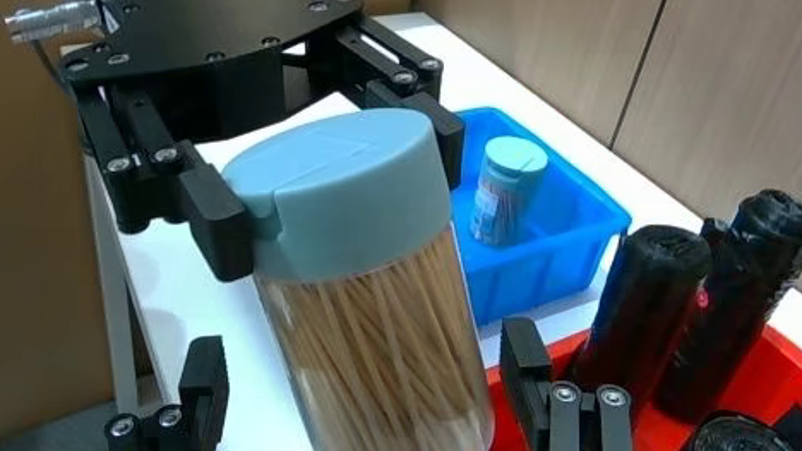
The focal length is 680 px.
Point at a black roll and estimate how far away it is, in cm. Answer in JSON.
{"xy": [662, 263], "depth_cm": 30.9}
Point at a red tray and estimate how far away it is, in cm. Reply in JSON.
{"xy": [775, 379], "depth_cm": 40.0}
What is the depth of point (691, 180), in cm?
62.0
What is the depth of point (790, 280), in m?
0.361
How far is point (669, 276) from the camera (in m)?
0.309
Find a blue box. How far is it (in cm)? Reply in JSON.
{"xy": [506, 285], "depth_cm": 46.3}
